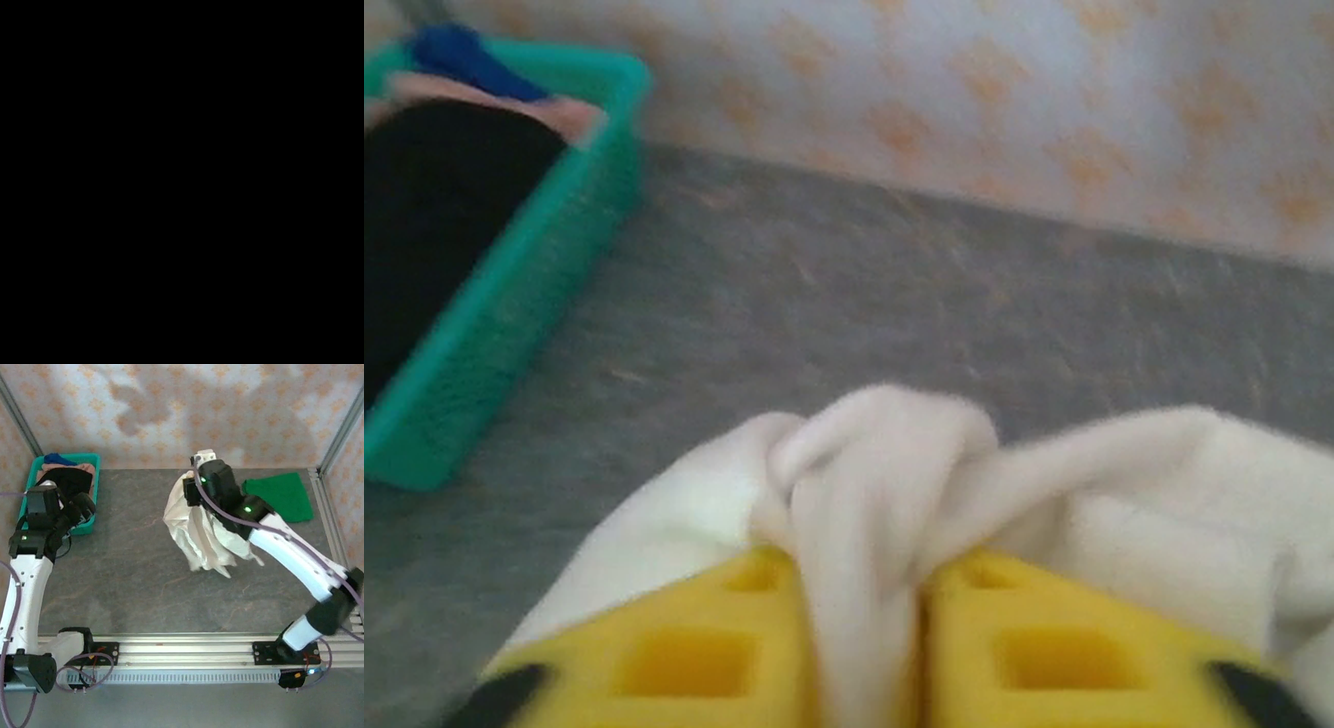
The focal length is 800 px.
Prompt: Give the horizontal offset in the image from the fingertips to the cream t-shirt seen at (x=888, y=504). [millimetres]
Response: right by 1 millimeter

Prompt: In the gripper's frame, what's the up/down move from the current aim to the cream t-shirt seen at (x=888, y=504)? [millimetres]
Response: up by 13 millimeters

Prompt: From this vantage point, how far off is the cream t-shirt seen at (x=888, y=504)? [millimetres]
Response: 85 millimeters

